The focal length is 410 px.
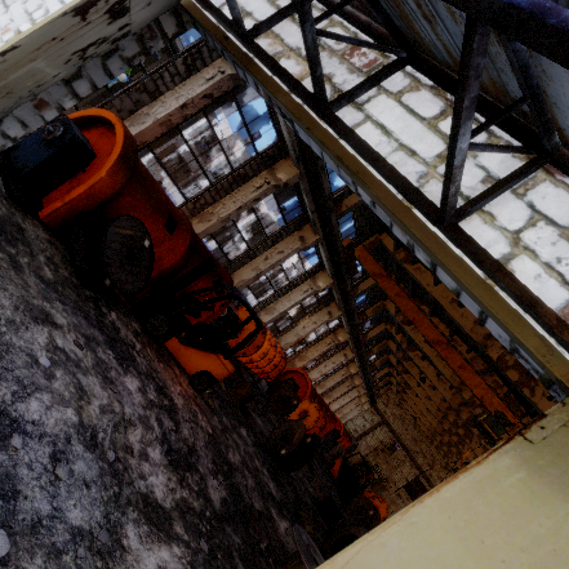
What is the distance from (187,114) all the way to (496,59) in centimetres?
1112

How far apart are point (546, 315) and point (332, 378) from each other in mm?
37854

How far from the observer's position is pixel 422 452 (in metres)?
50.3

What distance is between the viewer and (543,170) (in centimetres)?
282

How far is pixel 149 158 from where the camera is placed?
33.8m

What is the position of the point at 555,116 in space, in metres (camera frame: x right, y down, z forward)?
(1.50, -0.92, 2.36)

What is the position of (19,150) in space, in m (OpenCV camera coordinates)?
(-5.13, -2.57, 8.14)

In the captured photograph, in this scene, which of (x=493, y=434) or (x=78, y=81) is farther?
(x=493, y=434)

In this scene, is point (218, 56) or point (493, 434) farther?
point (493, 434)

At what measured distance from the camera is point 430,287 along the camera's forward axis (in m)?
21.8

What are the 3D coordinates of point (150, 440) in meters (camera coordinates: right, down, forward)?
(-2.18, 2.55, 6.54)

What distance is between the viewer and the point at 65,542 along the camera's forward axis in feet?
12.2

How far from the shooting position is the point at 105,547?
4.27 meters

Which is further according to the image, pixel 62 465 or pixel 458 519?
pixel 62 465

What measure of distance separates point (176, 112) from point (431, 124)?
1021 cm

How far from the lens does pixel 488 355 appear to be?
1957 centimetres

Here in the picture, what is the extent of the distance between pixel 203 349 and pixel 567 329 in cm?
870

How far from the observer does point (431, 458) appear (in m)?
49.7

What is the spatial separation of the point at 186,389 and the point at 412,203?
8.09 metres

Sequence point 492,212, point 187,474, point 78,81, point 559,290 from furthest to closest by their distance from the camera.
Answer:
point 187,474 > point 78,81 > point 492,212 > point 559,290

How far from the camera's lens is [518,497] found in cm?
177

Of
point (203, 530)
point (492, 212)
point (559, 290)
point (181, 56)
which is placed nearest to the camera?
point (559, 290)

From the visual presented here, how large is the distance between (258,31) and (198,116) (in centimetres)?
1082
